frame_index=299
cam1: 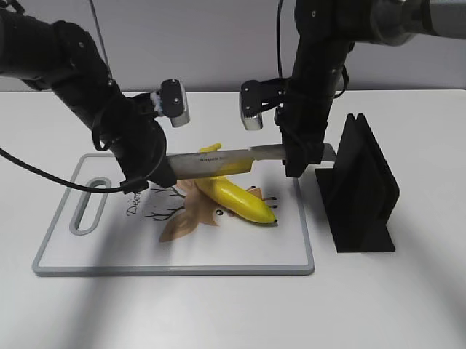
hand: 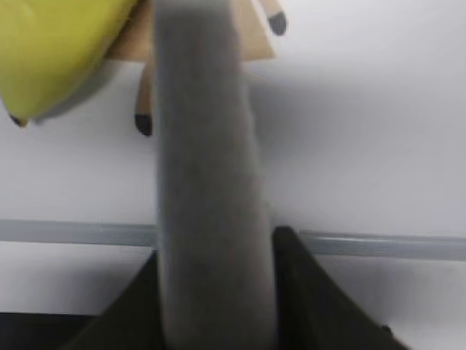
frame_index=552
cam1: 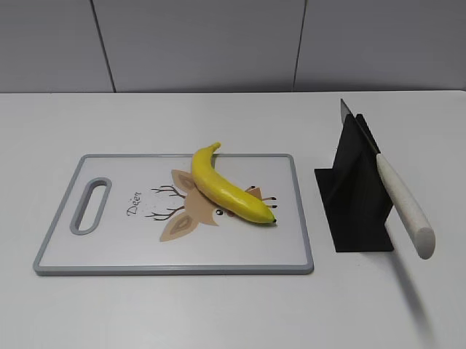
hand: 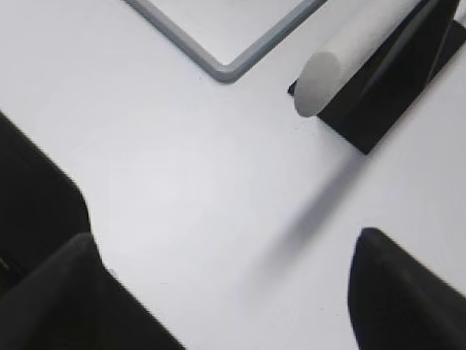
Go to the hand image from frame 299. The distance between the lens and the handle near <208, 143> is 9.4 centimeters.
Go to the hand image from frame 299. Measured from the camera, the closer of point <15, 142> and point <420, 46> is point <420, 46>.
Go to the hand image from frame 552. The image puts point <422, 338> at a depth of 8.4 centimeters.
